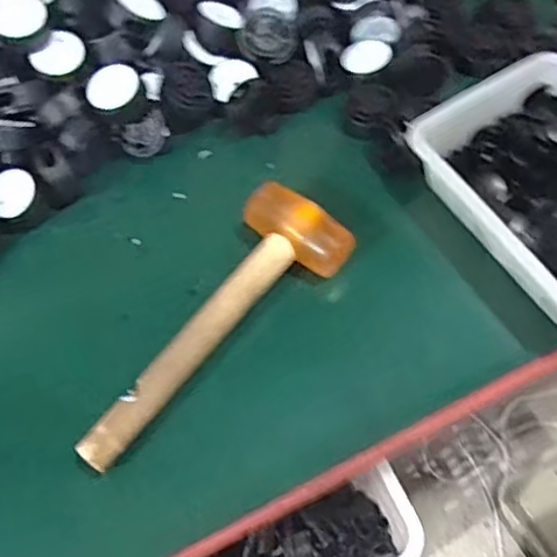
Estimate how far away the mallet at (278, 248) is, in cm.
56.6
